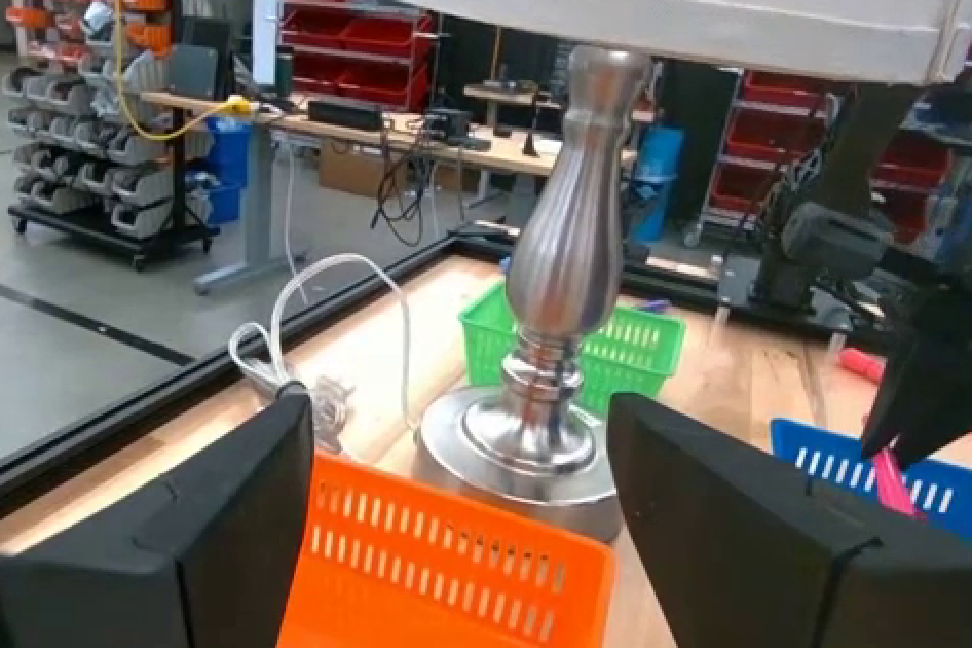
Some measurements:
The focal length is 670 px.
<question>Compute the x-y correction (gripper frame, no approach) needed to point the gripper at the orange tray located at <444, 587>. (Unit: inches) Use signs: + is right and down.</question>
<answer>[0.3, 6.3]</answer>
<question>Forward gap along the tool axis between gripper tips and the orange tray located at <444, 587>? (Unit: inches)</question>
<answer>5.6</answer>
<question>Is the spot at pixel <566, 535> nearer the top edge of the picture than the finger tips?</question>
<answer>no</answer>
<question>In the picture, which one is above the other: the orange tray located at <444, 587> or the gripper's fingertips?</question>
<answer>the gripper's fingertips</answer>
